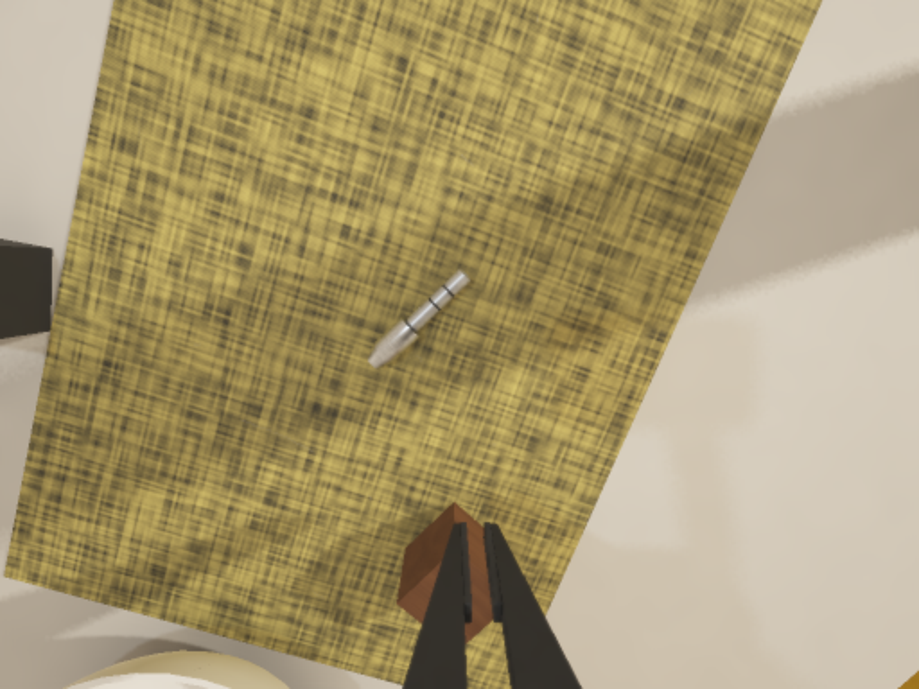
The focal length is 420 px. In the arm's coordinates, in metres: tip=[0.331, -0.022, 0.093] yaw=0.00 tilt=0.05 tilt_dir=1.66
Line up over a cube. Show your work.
Cube: at (428, 562)
Going straight down, the gripper lands at: (468, 465)
Offset right in the image: about -0.017 m
Offset up in the image: about -0.028 m
Image right, in the arm's axes = (cos(yaw), sin(yaw)) = (cos(0.00), sin(0.00)) = (1.000, 0.000)
Image up, in the arm's axes = (-sin(yaw), cos(yaw)) = (0.000, 1.000)
Move = offset right * image right + offset up * image up = -0.017 * (1.000, 0.000) + (-0.028) * (0.000, 1.000) = (-0.017, -0.028) m
Goal = tip + move = (0.331, -0.022) + (-0.017, -0.028) = (0.314, -0.050) m
Length of the move = sqrt((-0.017)^2 + (-0.028)^2) = 0.033 m
Lined up to begin with (within 0.02 m)? 0.033 >= 0.02, so no
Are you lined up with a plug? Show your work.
Plug: at (413, 322)
Going straight down, the gripper lands at: (468, 465)
Offset right in the image: about -0.024 m
Offset up in the image: about 0.064 m
Image right, in the arm's axes = (cos(yaw), sin(yaw)) = (cos(0.00), sin(0.00)) = (1.000, 0.000)
Image up, in the arm's axes = (-sin(yaw), cos(yaw)) = (0.000, 1.000)
Move = offset right * image right + offset up * image up = -0.024 * (1.000, 0.000) + 0.064 * (0.000, 1.000) = (-0.024, 0.064) m
Goal = tip + move = (0.331, -0.022) + (-0.024, 0.064) = (0.307, 0.042) m
Length of the move = sqrt((-0.024)^2 + 0.064^2) = 0.068 m
Lined up (within 0.02 m)? 0.068 >= 0.02, so no
